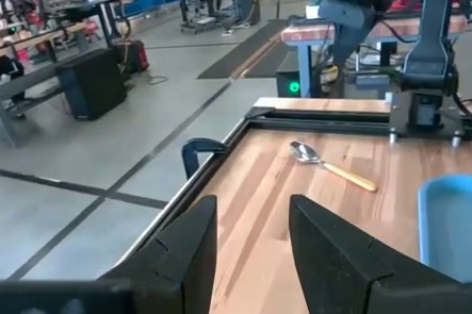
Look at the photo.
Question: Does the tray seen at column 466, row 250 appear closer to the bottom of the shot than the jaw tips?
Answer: Yes.

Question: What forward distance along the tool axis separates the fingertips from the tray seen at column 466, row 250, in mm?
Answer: Approximately 268mm.

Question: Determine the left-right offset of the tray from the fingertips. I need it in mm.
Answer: About 293mm right, I think.

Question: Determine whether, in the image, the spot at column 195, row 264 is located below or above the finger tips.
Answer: The spot at column 195, row 264 appears below the finger tips in the image.

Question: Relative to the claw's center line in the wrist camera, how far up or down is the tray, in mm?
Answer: Shift 209mm down to line up.

